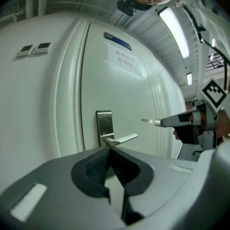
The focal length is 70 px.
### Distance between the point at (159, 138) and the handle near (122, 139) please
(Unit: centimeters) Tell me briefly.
The handle near (122, 139) lies at a distance from the point at (159, 138) of about 48.0 centimeters.

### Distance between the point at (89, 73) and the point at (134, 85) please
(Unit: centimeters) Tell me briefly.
The point at (134, 85) lies at a distance from the point at (89, 73) of about 28.3 centimeters.

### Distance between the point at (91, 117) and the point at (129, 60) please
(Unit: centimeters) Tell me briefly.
The point at (129, 60) lies at a distance from the point at (91, 117) of about 50.4 centimeters.

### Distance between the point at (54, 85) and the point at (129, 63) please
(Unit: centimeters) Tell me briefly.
The point at (129, 63) lies at a distance from the point at (54, 85) of about 49.4 centimeters.

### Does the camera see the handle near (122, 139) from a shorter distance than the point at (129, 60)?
yes

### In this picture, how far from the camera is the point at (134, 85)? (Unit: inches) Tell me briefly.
Measured from the camera, the point at (134, 85) is 16.3 inches away.

